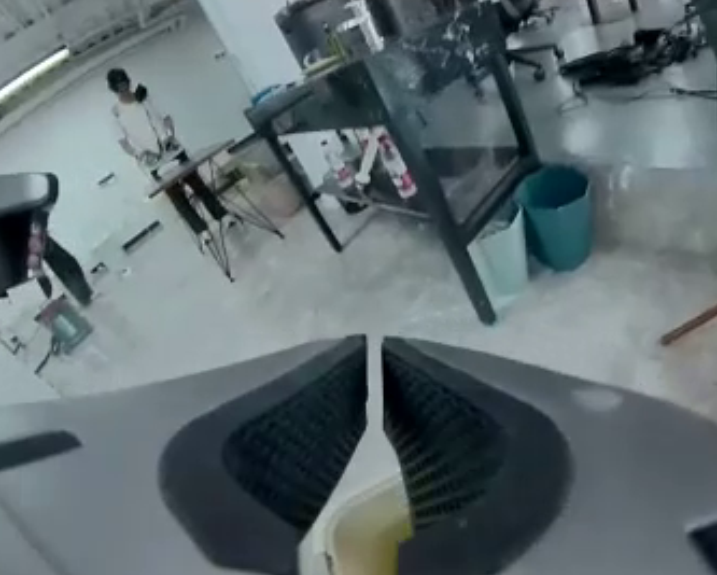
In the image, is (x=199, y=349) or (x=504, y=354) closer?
(x=504, y=354)

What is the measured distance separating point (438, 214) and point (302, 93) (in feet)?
1.60

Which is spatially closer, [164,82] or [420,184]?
[420,184]

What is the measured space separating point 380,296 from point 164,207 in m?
4.72

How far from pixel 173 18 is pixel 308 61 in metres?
4.41

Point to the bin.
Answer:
(354,554)

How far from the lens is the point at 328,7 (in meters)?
1.67

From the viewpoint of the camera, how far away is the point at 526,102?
1.30 metres

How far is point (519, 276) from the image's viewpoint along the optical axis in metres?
1.01

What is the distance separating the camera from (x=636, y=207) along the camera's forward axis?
0.78 metres

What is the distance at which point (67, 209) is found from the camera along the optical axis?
3876 mm

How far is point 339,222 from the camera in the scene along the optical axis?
79.29 inches

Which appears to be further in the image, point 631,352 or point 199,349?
point 199,349

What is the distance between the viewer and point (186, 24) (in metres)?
3.67

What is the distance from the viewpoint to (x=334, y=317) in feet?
4.66

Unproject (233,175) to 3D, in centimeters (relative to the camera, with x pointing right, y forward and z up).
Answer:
(-176.1, 416.6, 147.5)

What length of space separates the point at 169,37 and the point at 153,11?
506 mm

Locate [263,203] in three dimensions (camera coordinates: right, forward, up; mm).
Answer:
(-788, 2563, 662)
